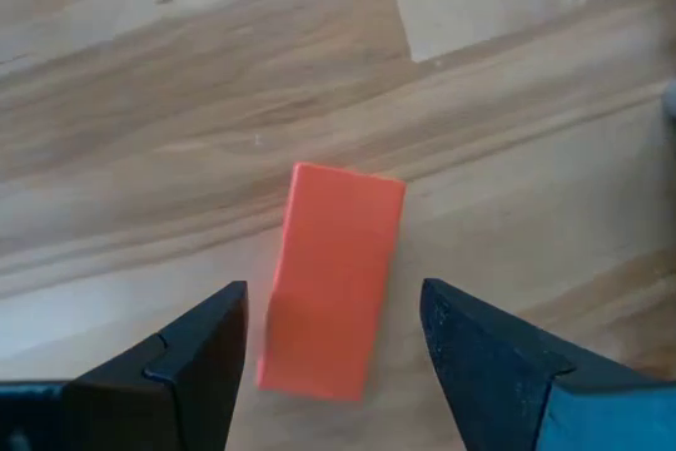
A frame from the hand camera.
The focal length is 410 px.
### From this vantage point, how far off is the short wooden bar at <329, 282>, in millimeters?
101 millimeters

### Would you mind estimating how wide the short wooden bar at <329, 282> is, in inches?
1.1 inches

